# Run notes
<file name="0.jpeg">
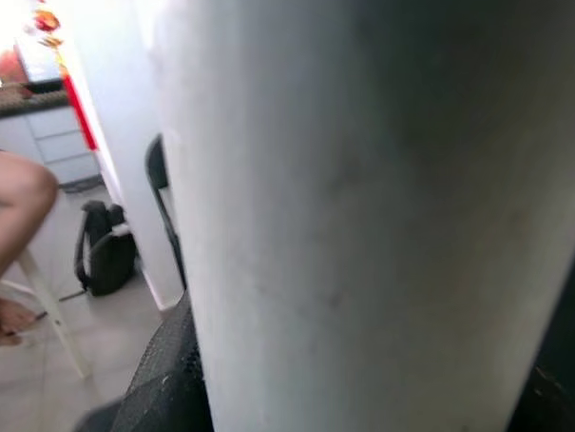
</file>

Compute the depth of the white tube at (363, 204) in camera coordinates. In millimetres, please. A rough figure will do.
Close to 45mm.
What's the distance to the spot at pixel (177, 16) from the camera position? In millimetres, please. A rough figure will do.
Its depth is about 44mm.
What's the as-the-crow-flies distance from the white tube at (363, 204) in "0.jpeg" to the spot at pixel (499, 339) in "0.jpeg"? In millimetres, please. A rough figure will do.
30mm or so.
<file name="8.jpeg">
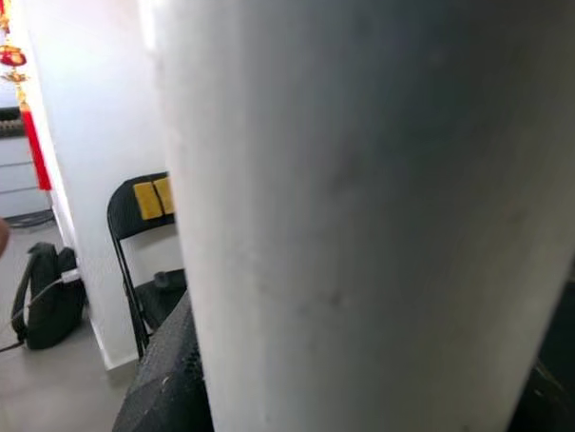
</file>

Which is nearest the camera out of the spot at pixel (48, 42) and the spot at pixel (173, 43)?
Closer: the spot at pixel (173, 43)
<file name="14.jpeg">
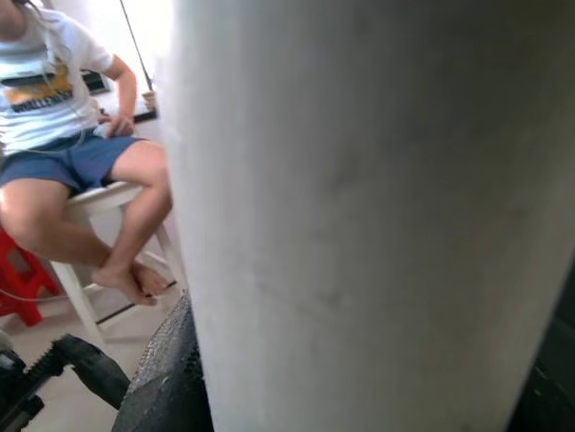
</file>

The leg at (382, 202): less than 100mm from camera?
Yes.
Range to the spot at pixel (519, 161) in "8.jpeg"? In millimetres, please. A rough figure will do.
About 47mm from the camera.
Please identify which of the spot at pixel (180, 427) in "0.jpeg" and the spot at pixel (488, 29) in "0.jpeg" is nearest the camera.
Looks like the spot at pixel (488, 29) in "0.jpeg".
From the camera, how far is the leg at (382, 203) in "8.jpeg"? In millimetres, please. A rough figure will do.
Depth: 47mm.
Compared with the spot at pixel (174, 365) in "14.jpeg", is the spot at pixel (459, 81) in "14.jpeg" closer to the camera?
Yes.
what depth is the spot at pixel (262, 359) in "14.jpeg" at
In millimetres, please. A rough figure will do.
It's 60mm away.
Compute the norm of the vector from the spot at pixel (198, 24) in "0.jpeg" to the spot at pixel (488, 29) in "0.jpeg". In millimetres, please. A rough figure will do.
Best guess: 31mm.
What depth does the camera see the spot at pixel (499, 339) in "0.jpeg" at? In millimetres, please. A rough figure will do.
Approximately 55mm.
